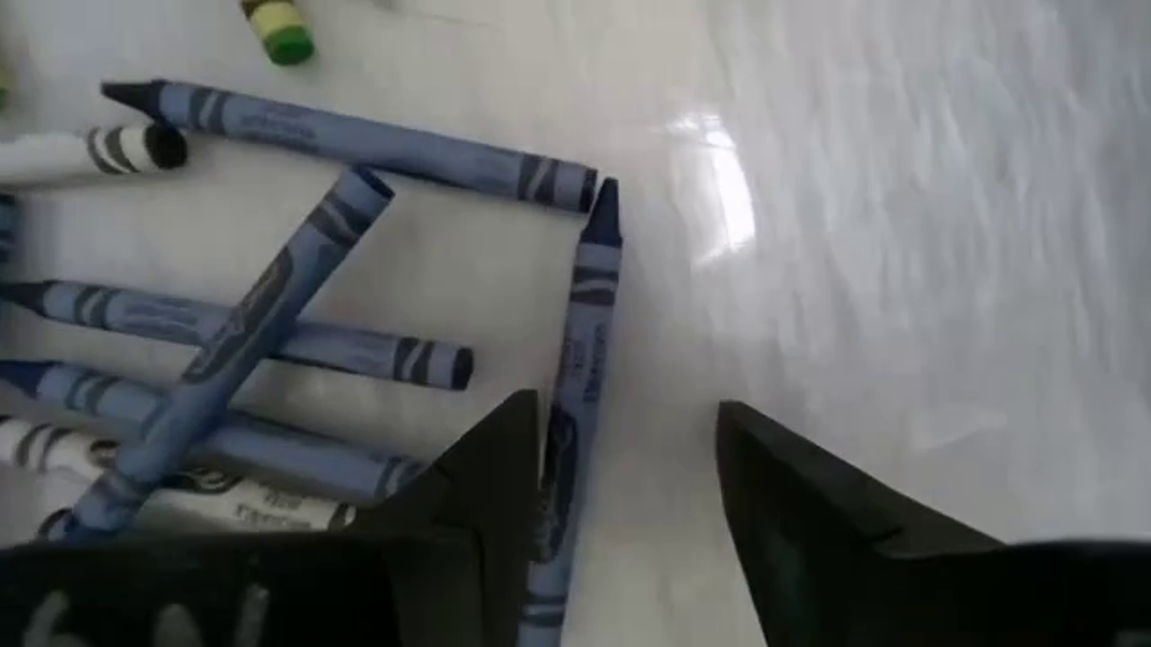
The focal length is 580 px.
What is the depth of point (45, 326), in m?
0.112
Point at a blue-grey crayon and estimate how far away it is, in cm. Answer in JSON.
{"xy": [464, 164], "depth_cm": 10.3}
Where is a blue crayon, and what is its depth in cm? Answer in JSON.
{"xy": [572, 419], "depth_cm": 10.0}
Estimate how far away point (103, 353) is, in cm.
11.2
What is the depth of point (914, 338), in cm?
10.5
